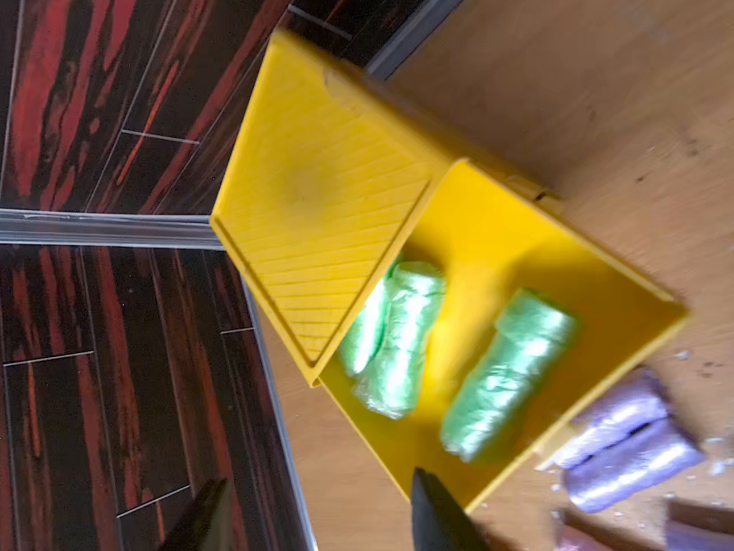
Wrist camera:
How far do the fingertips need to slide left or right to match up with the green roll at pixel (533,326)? right by 12.4 centimetres
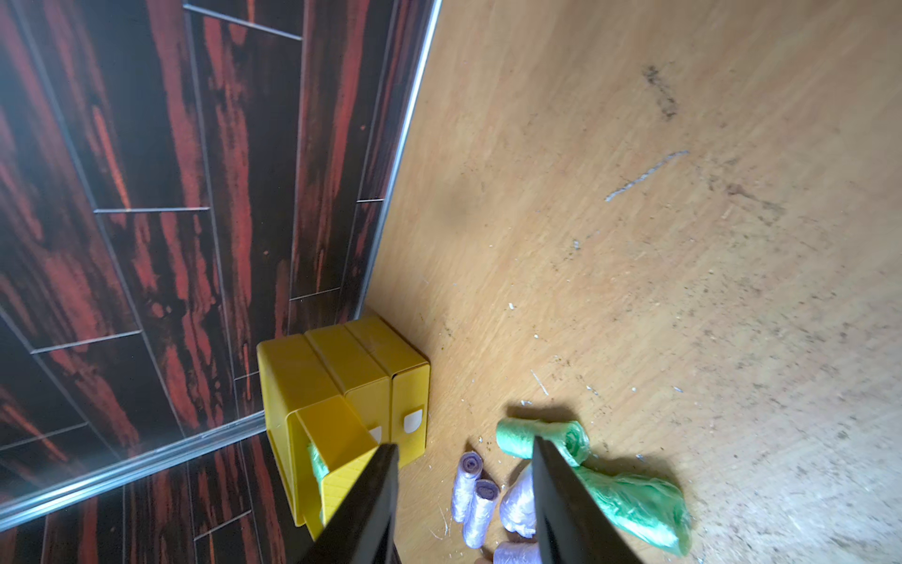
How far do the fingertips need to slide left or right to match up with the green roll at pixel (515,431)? right by 6.5 centimetres
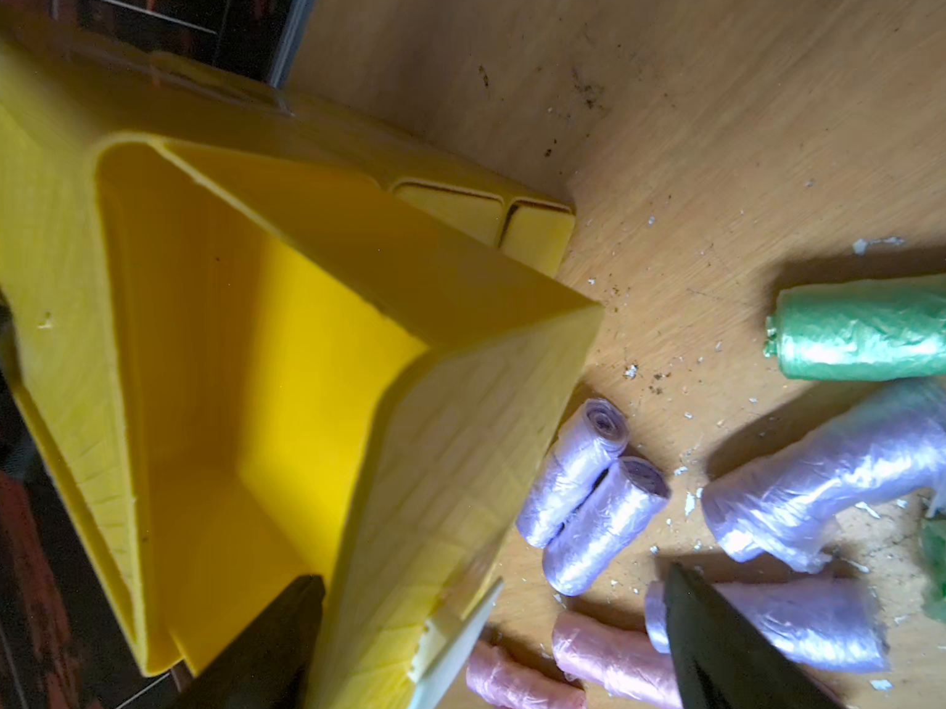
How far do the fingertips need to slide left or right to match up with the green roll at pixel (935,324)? right by 16.6 centimetres
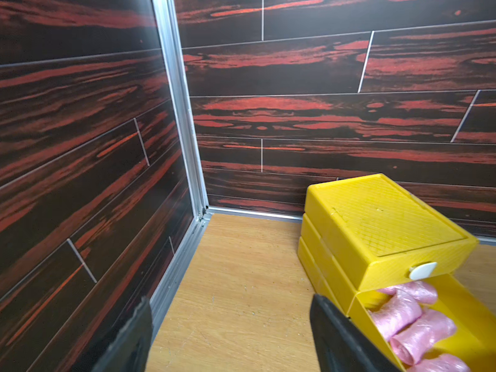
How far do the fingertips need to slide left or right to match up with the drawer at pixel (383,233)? right by 25.7 centimetres
